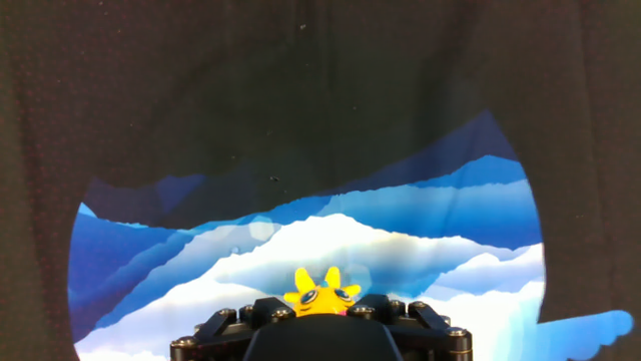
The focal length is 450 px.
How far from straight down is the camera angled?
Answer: 4°
